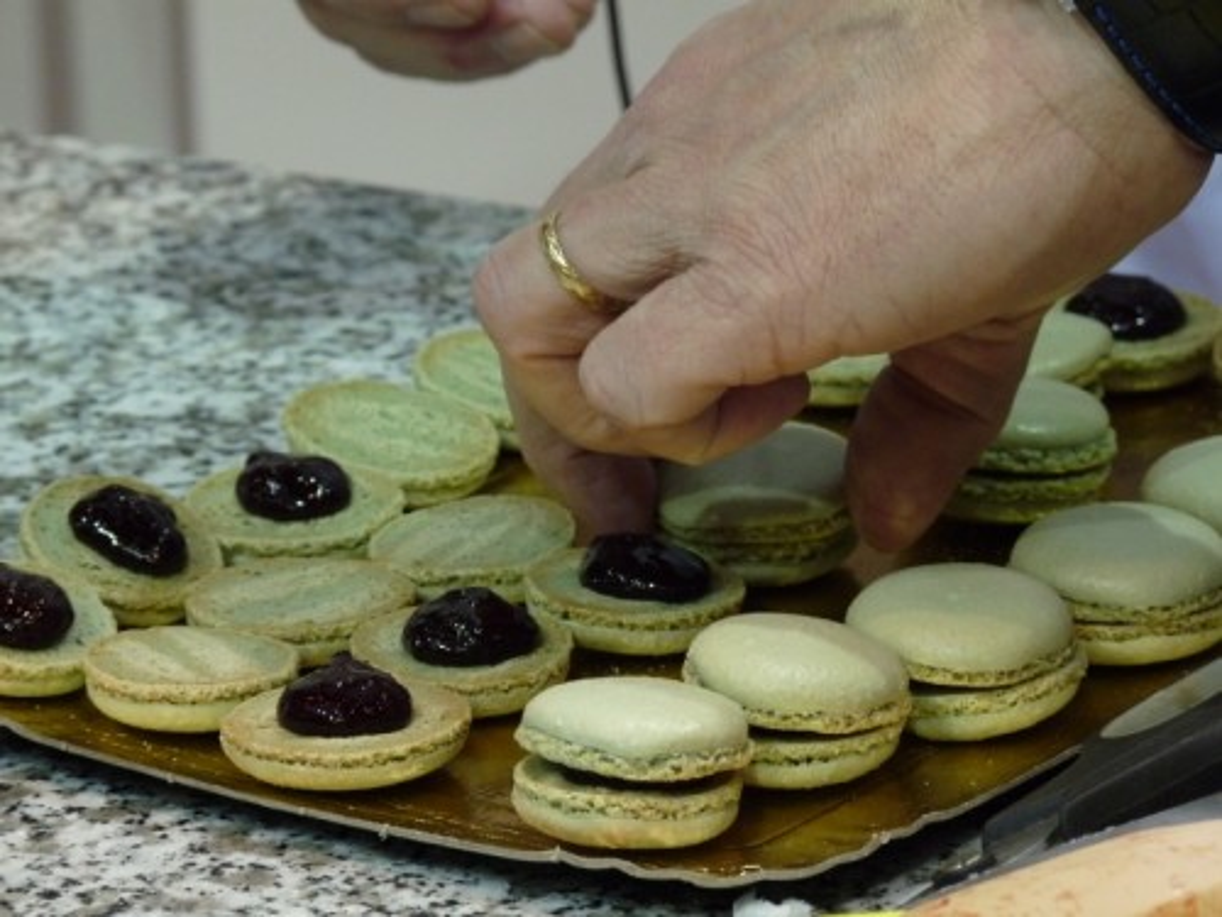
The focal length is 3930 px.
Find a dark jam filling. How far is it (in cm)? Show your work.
Location: (643, 568)
Endpoints: (582, 561), (709, 578)
Apparent size = √((709 - 582)² + (578 - 561)²) = 128 px
Actual size ≈ 2.5 cm
Distance = focal length × actual size / apparent size = 3930 × 2.5 / 128 = 76.8 cm
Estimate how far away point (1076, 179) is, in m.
0.67
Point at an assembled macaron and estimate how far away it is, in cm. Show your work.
Location: (973, 646)
Endpoints: (859, 595), (1076, 693)
Apparent size = √((1076 - 859)² + (693 - 595)²) = 238 px
Actual size ≈ 4.5 cm
Distance = focal length × actual size / apparent size = 3930 × 4.5 / 238 = 74.3 cm
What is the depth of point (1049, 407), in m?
0.86
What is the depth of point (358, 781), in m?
0.70
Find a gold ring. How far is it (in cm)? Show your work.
Location: (570, 272)
Endpoints: (541, 228), (607, 314)
Apparent size = √((607 - 541)² + (314 - 228)²) = 108 px
Actual size ≈ 2.0 cm
Distance = focal length × actual size / apparent size = 3930 × 2.0 / 108 = 72.8 cm
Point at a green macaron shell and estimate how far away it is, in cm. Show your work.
Location: (636, 729)
Endpoints: (521, 720), (749, 739)
Apparent size = √((749 - 521)² + (739 - 720)²) = 229 px
Actual size ≈ 4.0 cm
Distance = focal length × actual size / apparent size = 3930 × 4.0 / 229 = 68.6 cm
